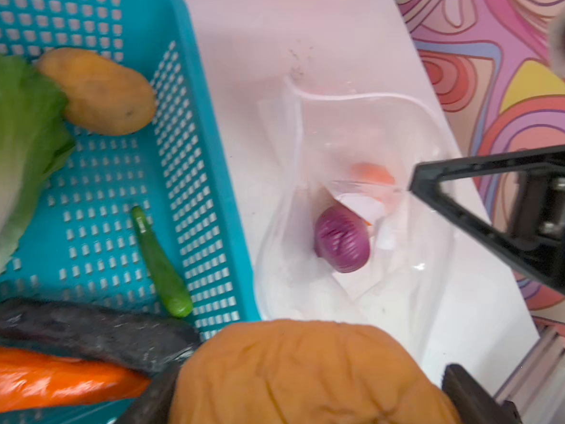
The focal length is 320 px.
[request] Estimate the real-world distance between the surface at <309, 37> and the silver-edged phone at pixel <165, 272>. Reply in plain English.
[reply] I can't answer that: there isn't a silver-edged phone in the photo.
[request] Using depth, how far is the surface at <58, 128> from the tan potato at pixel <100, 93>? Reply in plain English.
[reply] The distance from the surface at <58, 128> to the tan potato at pixel <100, 93> is 1.7 inches.
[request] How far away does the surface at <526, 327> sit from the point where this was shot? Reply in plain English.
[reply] The depth of the surface at <526, 327> is 21.0 inches.
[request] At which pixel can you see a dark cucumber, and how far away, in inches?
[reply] <88, 333>, 10.1 inches
